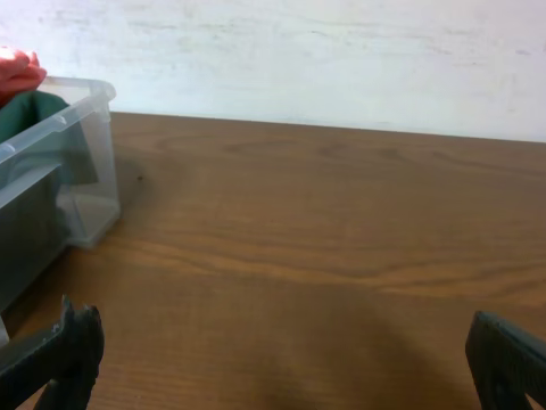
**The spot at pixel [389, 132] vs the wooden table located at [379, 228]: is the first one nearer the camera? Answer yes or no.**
no

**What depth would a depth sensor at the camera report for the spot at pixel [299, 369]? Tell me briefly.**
The z-distance from the camera to the spot at pixel [299, 369] is 26.2 cm.

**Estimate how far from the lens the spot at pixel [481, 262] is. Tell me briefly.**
The distance from the camera to the spot at pixel [481, 262] is 35.0 cm.

